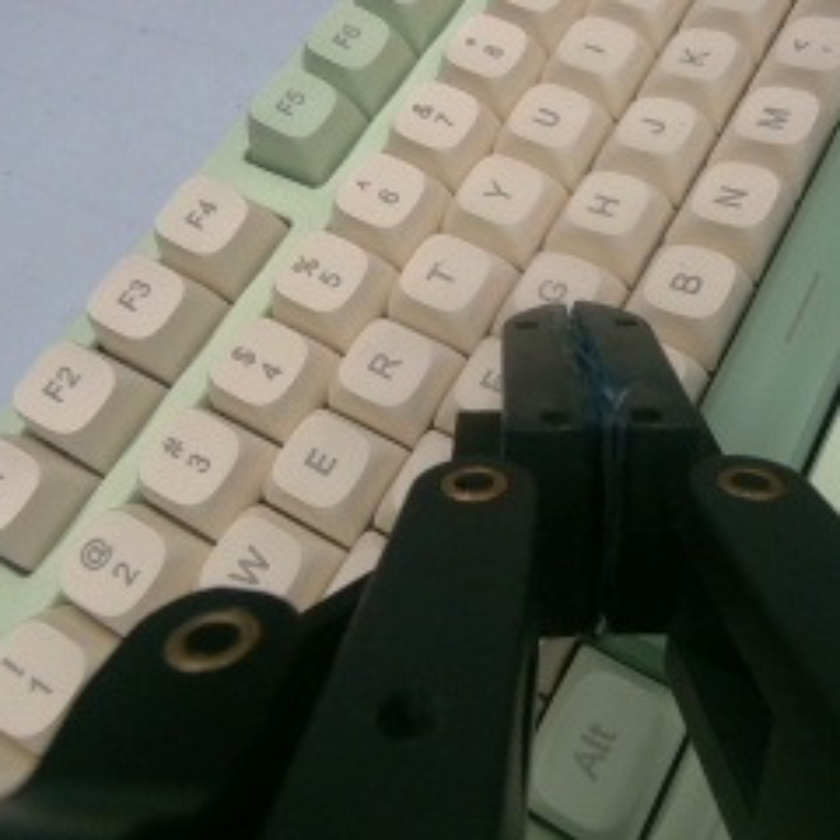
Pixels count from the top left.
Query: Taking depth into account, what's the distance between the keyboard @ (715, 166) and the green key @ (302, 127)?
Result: 77 mm
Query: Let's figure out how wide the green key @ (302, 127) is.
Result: 19 mm
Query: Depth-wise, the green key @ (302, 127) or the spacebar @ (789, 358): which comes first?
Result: The spacebar
